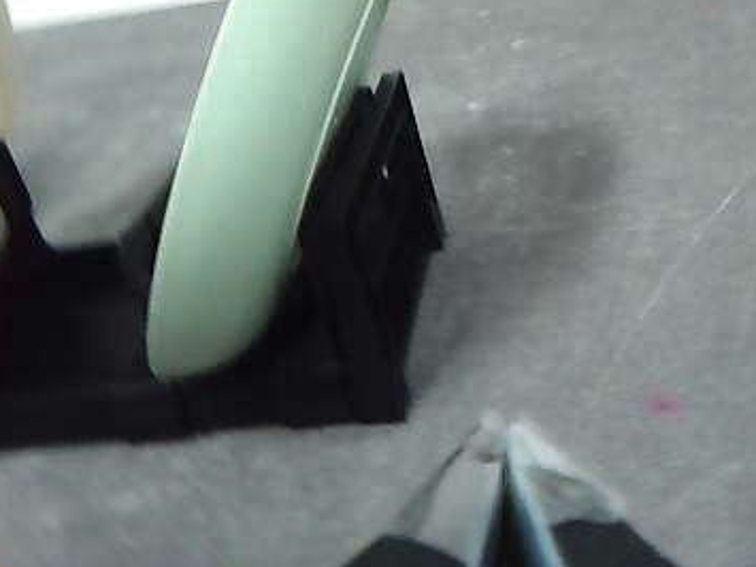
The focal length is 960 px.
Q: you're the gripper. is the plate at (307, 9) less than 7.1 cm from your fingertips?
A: no
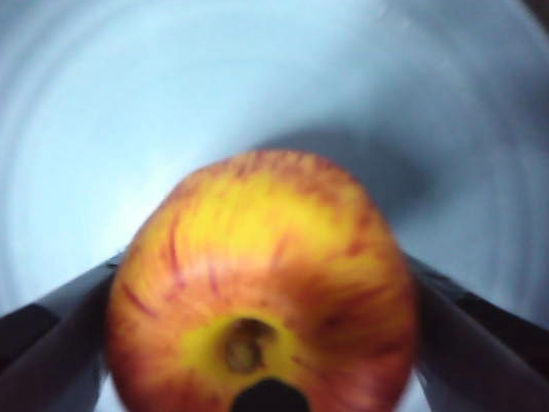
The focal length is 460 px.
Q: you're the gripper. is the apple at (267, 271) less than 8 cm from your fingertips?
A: yes
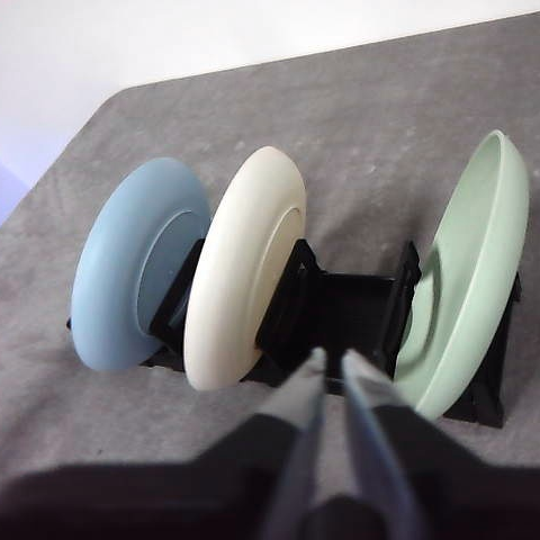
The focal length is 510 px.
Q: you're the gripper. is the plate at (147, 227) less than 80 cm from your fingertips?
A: yes
